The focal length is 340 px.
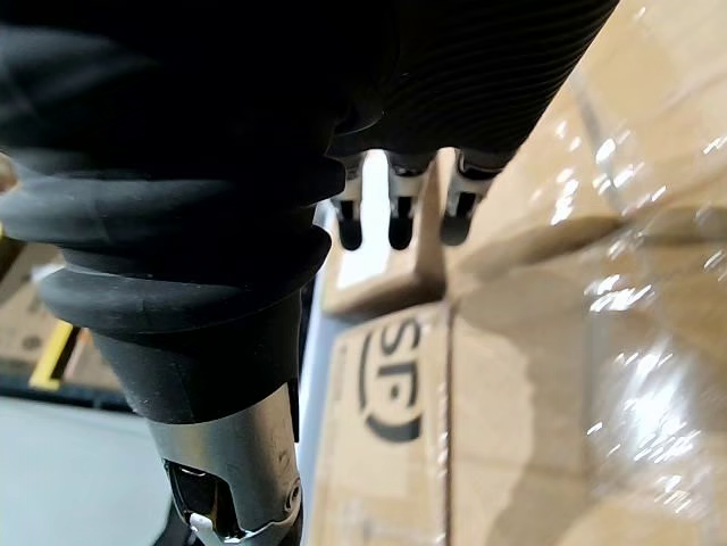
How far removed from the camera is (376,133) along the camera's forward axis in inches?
3.47

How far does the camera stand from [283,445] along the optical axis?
8.7cm

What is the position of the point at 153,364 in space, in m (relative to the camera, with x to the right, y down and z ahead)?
(-0.036, 0.014, 0.061)

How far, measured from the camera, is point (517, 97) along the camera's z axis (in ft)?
0.26

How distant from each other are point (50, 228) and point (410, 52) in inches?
2.56

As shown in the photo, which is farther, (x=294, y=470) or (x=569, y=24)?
(x=294, y=470)

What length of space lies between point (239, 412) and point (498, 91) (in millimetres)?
89

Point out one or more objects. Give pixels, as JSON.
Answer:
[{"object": "cardboard boxes", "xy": [511, 375]}]

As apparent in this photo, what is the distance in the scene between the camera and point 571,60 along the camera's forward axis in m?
0.07

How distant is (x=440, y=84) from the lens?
0.235 feet

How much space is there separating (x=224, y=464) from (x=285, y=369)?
0.03 metres

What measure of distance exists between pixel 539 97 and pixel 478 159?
3.0 cm

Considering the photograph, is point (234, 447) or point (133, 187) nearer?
point (133, 187)

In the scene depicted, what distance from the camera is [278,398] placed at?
0.260ft

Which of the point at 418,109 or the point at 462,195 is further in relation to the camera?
the point at 462,195

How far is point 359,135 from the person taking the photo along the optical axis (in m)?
0.09

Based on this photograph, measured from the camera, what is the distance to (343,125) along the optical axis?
0.07m

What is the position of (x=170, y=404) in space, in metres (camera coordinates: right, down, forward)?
(-0.035, 0.023, 0.066)
